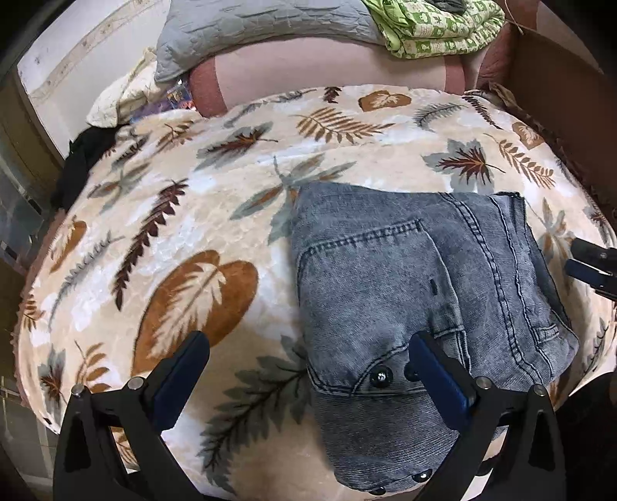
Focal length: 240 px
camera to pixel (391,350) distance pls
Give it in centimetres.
About 13.4 cm.

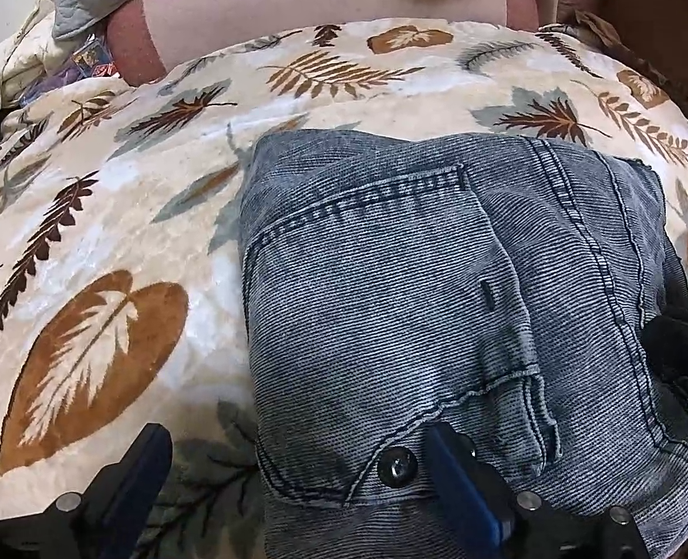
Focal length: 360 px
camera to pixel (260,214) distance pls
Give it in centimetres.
About 14.8 cm.

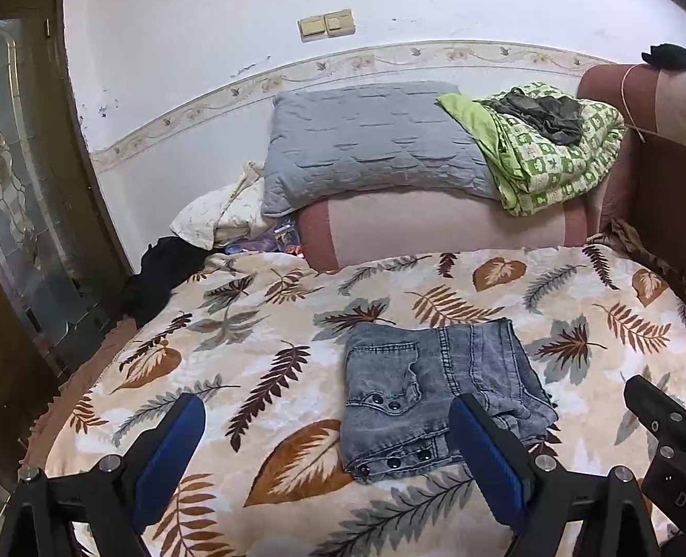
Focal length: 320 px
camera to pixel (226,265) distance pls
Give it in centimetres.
About 83.6 cm.

